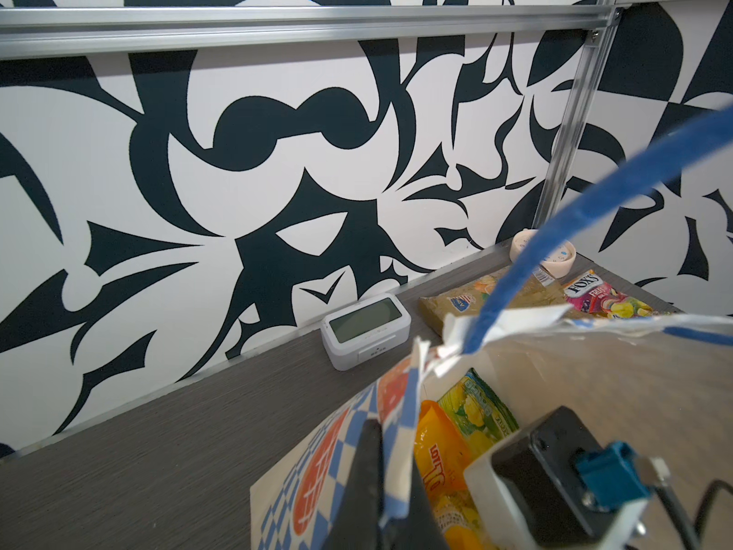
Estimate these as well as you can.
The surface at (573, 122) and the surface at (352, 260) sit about 60.0 cm from each other.
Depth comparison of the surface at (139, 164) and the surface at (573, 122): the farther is the surface at (573, 122).
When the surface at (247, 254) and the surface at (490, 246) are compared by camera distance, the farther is the surface at (490, 246).
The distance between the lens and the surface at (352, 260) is 57.5 cm.
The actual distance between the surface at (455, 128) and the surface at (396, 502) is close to 59.0 cm.
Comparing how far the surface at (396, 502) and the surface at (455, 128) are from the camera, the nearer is the surface at (396, 502).
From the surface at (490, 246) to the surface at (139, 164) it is 72.6 cm.
